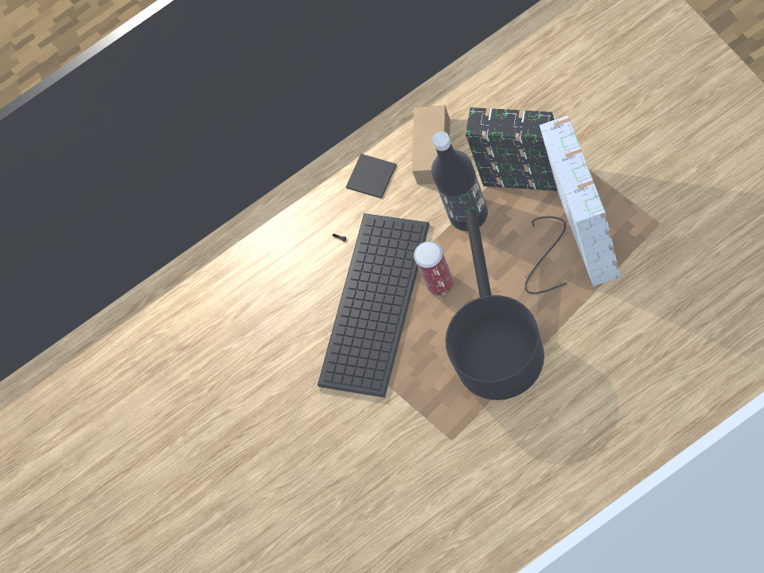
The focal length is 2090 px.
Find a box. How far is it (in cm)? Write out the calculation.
Location: (422, 139)
Opposite edges: (429, 183), (431, 106)
Size in pixels = √((431 - 429)² + (183 - 106)²) = 77 px
Real size ≈ 15.1 cm
Depth = focal length · real size / size in pixels = 2090 · 15.1 / 77 = 409.9 cm
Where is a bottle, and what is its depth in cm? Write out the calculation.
Location: (457, 183)
Opposite edges: (437, 187), (474, 173)
Size in pixels = √((474 - 437)² + (187 - 173)²) = 40 px
Real size ≈ 7.2 cm
Depth = focal length · real size / size in pixels = 2090 · 7.2 / 40 = 376.2 cm
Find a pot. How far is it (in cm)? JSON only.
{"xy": [493, 336], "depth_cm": 384.9}
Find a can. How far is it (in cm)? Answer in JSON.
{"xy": [434, 268], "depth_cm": 380.0}
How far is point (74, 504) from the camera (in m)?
3.88
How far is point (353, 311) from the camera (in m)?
3.91
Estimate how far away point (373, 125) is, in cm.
409.0
